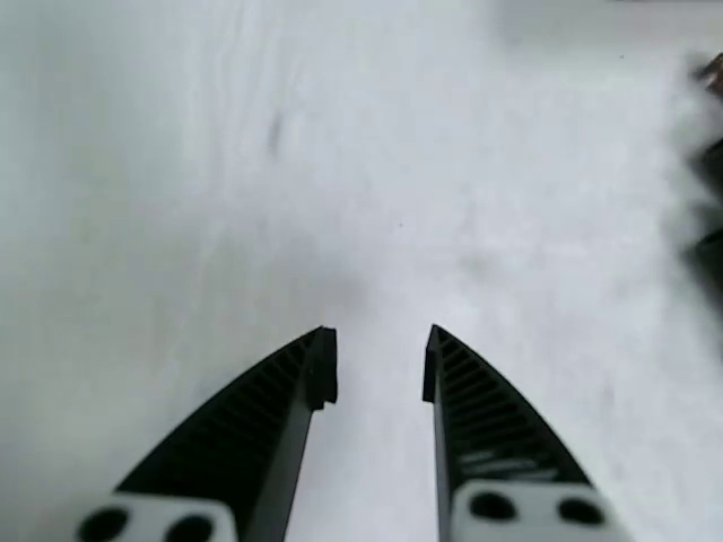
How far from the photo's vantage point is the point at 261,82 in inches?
6.45

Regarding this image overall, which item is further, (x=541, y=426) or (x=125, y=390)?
(x=125, y=390)

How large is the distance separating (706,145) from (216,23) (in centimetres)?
15.8

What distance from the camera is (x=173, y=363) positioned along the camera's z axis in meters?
0.16

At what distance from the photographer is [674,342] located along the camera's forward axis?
0.499 feet

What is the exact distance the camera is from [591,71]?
0.520 feet

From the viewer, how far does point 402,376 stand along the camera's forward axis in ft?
0.51

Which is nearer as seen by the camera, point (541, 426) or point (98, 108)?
point (541, 426)

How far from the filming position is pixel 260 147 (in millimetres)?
163

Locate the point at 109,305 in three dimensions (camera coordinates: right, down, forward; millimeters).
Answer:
(-80, 10, 162)

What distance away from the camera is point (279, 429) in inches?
3.78

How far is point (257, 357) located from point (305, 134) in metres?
0.07

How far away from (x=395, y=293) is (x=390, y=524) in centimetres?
6.9

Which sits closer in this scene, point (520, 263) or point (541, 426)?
point (541, 426)

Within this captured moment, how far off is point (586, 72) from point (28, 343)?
0.20 meters

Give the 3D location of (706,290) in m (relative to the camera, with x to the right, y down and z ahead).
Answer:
(0.103, 0.005, 0.153)

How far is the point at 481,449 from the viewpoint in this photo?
0.09 meters

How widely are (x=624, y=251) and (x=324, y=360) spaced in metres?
0.10

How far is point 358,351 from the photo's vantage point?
15.7 cm

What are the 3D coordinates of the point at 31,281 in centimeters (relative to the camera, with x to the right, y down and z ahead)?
(-10.6, 0.3, 16.4)

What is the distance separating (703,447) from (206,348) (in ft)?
0.50
